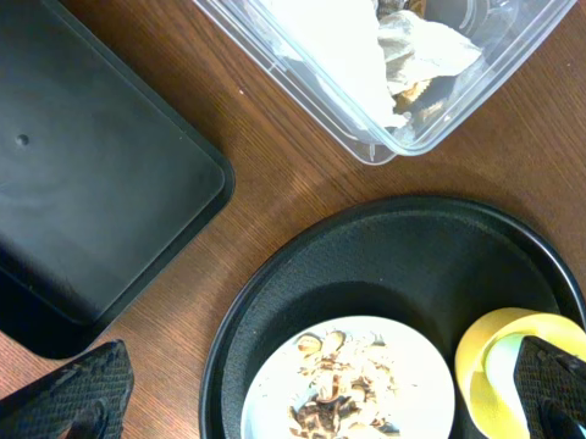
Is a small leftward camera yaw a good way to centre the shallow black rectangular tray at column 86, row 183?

Yes.

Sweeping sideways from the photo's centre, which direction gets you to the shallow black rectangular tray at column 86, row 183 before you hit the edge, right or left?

Left.

